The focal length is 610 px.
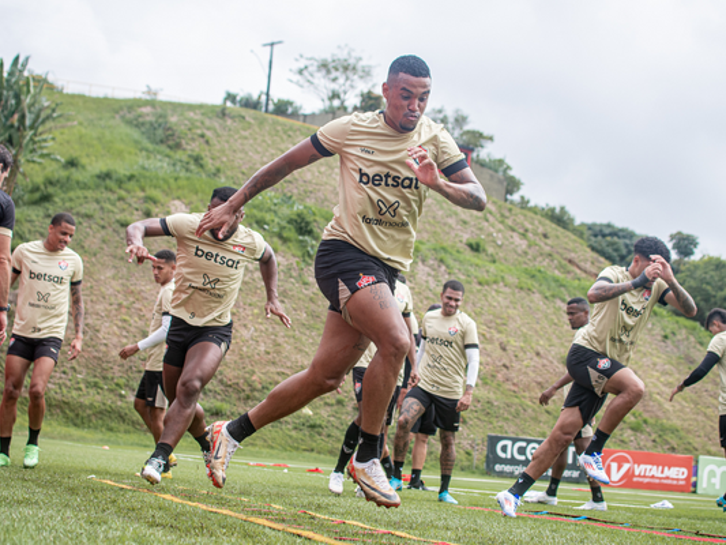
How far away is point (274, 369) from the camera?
20724 mm

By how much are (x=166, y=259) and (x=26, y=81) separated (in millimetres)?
19915

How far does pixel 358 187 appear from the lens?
12.8ft

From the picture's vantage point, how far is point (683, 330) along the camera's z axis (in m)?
35.8

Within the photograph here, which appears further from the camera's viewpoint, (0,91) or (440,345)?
(0,91)

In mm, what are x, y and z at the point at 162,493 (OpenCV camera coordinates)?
(-1496, 1653, 4522)

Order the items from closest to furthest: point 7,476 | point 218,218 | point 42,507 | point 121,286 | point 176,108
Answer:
point 42,507, point 218,218, point 7,476, point 121,286, point 176,108

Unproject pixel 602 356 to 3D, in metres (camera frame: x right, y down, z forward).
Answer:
(2.47, 0.86, 6.29)

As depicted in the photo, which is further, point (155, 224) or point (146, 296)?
point (146, 296)

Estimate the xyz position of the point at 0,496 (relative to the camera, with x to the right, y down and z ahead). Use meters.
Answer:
(-2.17, 1.34, 3.62)

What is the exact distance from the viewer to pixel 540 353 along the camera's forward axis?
27.8 metres

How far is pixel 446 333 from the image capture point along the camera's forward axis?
28.2ft

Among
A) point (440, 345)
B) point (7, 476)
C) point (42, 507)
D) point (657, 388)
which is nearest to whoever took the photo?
point (42, 507)

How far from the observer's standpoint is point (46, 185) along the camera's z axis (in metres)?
25.3

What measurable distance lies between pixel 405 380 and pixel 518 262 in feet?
99.4

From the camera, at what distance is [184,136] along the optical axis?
35.6 meters

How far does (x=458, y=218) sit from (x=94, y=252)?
24329 mm

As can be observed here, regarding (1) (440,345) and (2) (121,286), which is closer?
(1) (440,345)

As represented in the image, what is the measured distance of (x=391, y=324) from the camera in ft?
11.8

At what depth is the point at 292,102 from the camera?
65.1 m

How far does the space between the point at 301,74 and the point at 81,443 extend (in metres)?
55.1

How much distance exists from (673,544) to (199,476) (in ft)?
15.8

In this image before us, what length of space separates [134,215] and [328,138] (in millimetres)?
22578
